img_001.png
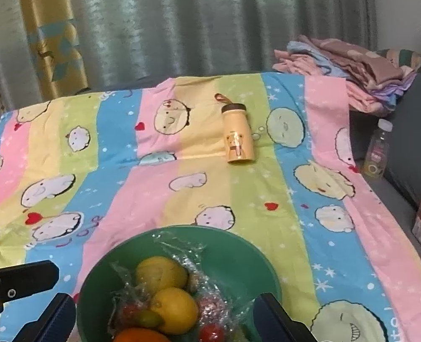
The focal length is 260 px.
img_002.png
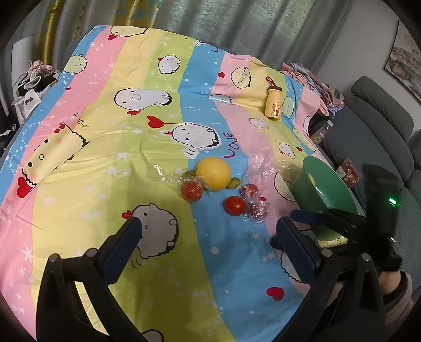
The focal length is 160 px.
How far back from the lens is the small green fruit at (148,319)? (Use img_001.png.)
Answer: I'd say 21.4 cm.
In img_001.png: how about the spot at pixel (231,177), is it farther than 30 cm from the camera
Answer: yep
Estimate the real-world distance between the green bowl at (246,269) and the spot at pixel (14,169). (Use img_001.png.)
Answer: About 75.3 cm.
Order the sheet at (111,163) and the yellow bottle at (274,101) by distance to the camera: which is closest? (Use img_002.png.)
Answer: The sheet is nearer.
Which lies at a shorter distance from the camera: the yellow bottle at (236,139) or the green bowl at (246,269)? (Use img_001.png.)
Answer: The green bowl is closest.
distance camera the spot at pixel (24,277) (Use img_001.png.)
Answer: It's about 10.1 cm away.
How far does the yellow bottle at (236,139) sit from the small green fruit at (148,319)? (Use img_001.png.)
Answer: It's about 45.5 cm.
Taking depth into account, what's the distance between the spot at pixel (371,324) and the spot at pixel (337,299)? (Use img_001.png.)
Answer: It comes to 6.4 cm.
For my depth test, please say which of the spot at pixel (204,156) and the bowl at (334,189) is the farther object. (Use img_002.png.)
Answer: The bowl at (334,189) is further.
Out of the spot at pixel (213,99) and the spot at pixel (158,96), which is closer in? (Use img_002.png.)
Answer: The spot at pixel (158,96) is the nearer one.
